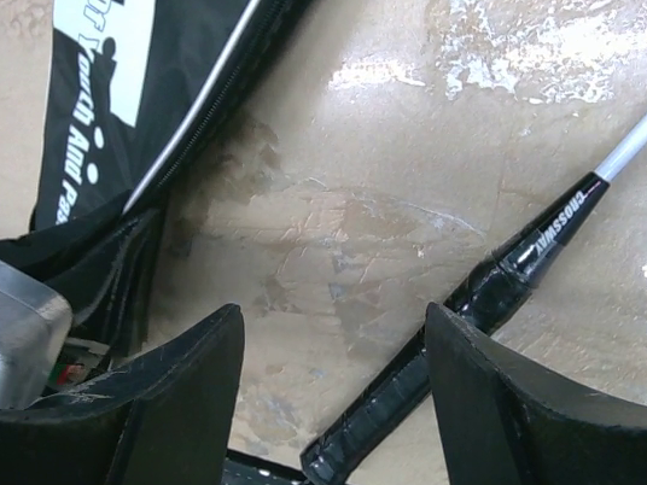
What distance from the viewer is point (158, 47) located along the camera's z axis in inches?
9.40

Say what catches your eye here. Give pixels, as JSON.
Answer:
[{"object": "black racket handle", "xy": [472, 310]}]

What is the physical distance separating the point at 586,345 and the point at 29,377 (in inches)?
8.27

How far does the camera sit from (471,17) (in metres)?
0.197

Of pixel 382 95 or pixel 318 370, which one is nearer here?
pixel 382 95

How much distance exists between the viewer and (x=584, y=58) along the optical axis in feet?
0.593

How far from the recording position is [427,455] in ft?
0.820

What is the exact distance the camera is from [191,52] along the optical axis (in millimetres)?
226

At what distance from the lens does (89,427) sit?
0.189ft

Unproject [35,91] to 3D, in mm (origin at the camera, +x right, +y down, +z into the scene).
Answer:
(-204, -107, 342)

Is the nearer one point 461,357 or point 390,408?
point 461,357

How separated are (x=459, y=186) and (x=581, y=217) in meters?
0.054

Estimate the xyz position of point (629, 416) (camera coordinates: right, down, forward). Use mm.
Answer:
(41, 23, 61)

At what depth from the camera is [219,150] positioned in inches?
10.81

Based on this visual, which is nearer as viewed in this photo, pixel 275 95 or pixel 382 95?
pixel 382 95

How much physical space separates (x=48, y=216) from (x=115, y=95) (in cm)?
11.2

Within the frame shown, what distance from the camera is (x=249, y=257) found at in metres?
0.280

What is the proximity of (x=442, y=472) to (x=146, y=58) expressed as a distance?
0.871ft
